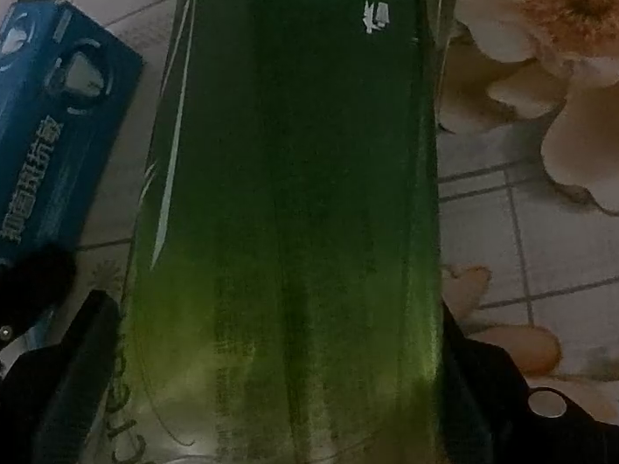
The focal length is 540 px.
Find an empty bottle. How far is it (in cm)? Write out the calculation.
Position in the image: (306, 135)
Edge pixels: (131, 245), (440, 304)
Span in the image = sqrt((440 - 131)**2 + (304 - 245)**2) = 315 px
Real span ~ 5.7 cm
Depth = focal length * real span / span in the image = 540 * 5.7 / 315 = 9.8 cm
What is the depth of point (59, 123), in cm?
16.7
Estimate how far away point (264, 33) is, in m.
0.10
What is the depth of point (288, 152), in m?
0.09
